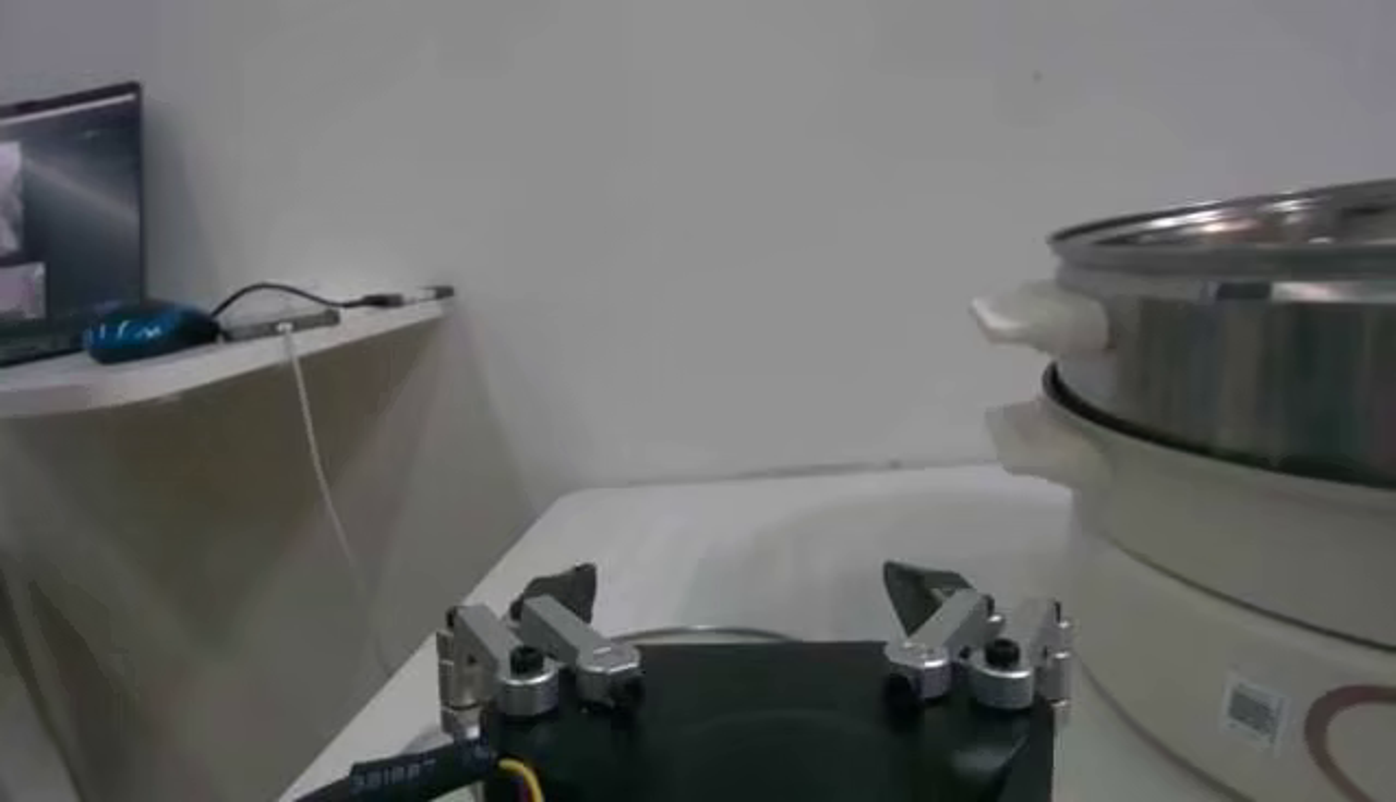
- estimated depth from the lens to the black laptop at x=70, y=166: 739 mm
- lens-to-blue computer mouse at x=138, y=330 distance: 472 mm
